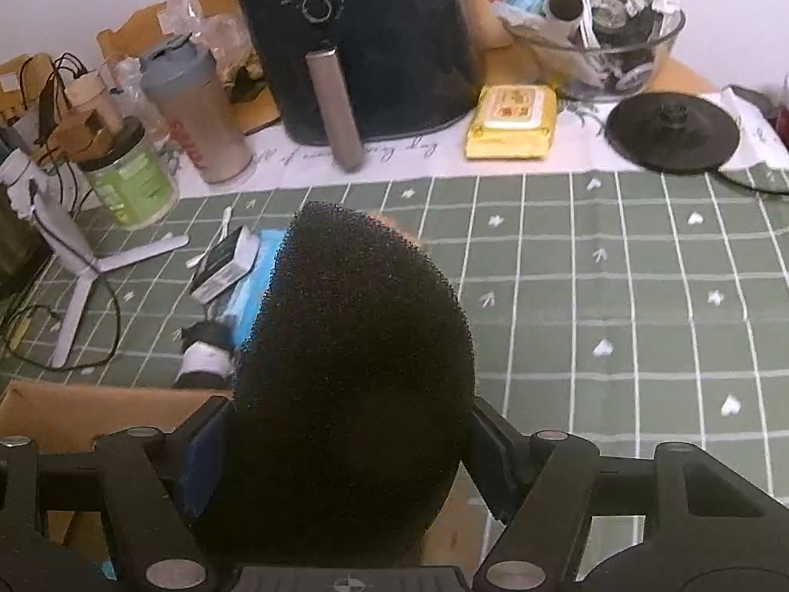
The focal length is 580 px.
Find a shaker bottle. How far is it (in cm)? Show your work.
Pixel: (202, 113)
Edges: (169, 129), (226, 95)
Span in pixels = √((226 - 169)² + (129 - 95)²) = 66 px
True span ≈ 7.8 cm
Distance from the camera = focal length · true span / span in pixels = 580 · 7.8 / 66 = 68.5 cm
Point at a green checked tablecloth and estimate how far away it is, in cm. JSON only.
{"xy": [627, 290], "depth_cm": 42.9}
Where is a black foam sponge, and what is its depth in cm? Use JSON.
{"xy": [357, 391], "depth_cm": 11.3}
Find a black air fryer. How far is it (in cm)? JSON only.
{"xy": [357, 28], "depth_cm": 56.8}
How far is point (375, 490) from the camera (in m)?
0.115
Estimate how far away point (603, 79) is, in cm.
57.7
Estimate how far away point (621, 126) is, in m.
0.563
